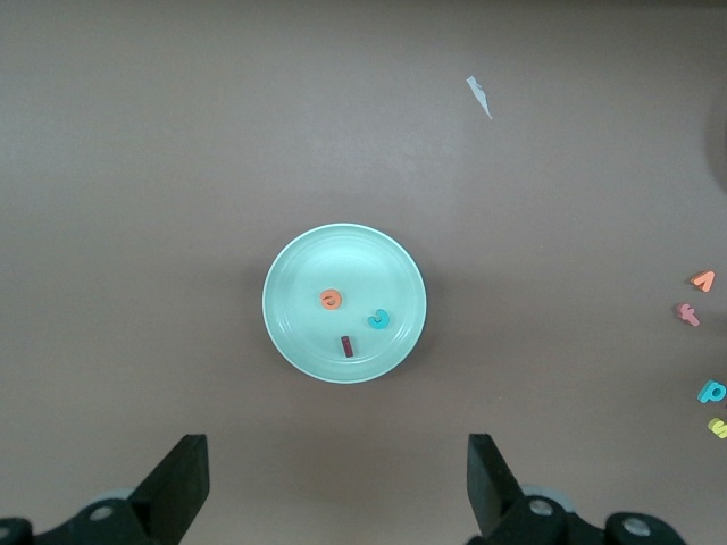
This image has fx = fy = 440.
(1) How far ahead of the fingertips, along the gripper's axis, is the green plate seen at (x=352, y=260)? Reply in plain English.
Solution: Measured along the approach axis, the fingertips are short of the green plate seen at (x=352, y=260) by 38.3cm.
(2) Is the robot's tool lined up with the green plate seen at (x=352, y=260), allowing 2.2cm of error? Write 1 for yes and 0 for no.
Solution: 0
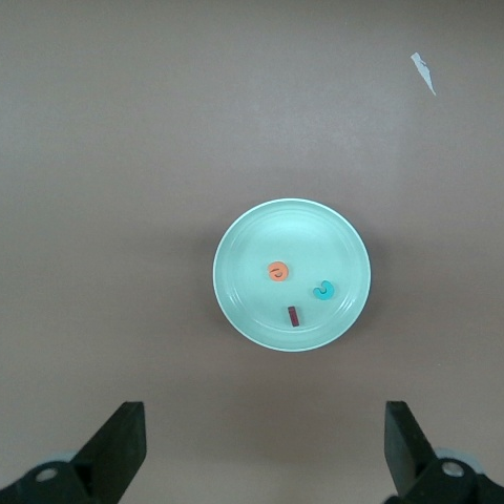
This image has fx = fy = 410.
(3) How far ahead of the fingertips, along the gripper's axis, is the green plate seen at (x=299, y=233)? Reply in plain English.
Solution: Measured along the approach axis, the fingertips are short of the green plate seen at (x=299, y=233) by 36.2cm.
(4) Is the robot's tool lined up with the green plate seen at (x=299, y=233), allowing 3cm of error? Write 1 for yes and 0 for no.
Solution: 0
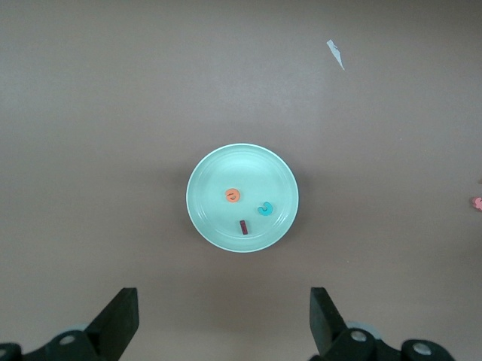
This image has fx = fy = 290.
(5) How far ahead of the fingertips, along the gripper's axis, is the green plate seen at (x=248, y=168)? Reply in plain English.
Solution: Measured along the approach axis, the fingertips are short of the green plate seen at (x=248, y=168) by 36.5cm.
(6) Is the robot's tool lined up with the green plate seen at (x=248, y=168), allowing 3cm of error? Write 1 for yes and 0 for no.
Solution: 0
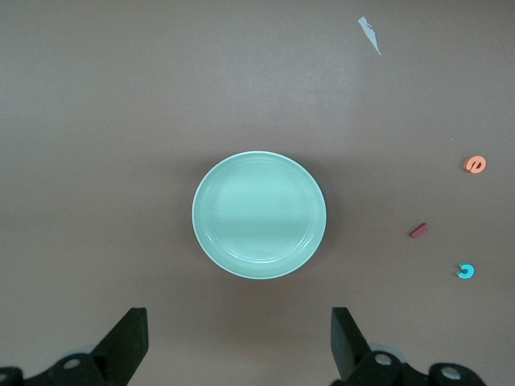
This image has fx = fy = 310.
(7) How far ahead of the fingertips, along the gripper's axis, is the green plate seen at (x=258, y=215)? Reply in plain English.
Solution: Measured along the approach axis, the fingertips are short of the green plate seen at (x=258, y=215) by 31.6cm.
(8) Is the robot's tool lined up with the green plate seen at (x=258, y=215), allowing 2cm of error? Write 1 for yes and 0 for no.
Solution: 1
